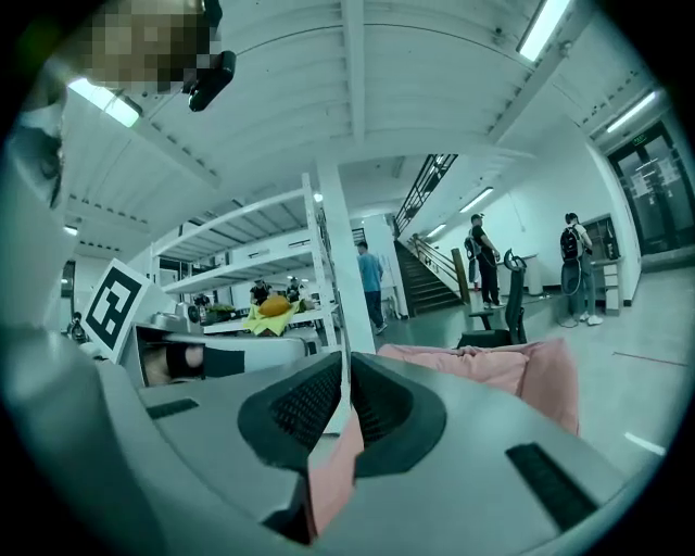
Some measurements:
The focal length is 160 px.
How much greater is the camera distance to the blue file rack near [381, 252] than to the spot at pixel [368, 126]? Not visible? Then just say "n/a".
n/a

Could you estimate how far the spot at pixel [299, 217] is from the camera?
It's roughly 1.5 m from the lens.

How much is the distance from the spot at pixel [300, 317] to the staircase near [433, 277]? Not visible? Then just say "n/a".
Roughly 3.8 m in a straight line.

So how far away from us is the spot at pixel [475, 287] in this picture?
Approximately 3.9 m.

